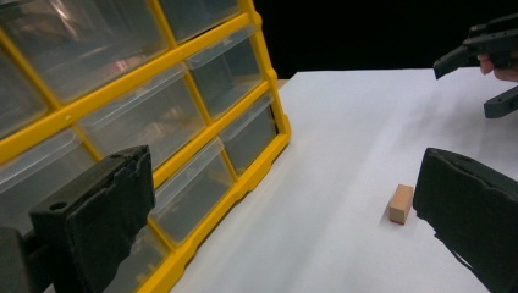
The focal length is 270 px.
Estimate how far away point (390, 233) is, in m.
0.276
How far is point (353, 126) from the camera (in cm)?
44.1
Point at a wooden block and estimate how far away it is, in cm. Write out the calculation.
Pixel: (400, 204)
Edge pixels: (394, 222), (406, 186)
Size in pixels = √((406 - 394)² + (222 - 186)²) = 38 px
True size ≈ 4.1 cm
Distance from the camera = focal length × true size / size in pixels = 270 × 4.1 / 38 = 29.1 cm
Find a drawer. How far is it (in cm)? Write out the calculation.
Pixel: (153, 119)
Edge pixels: (102, 152), (193, 100)
Size in pixels = √((193 - 102)² + (152 - 100)²) = 105 px
True size ≈ 10.9 cm
Distance from the camera = focal length × true size / size in pixels = 270 × 10.9 / 105 = 28.0 cm
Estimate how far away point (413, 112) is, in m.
0.421
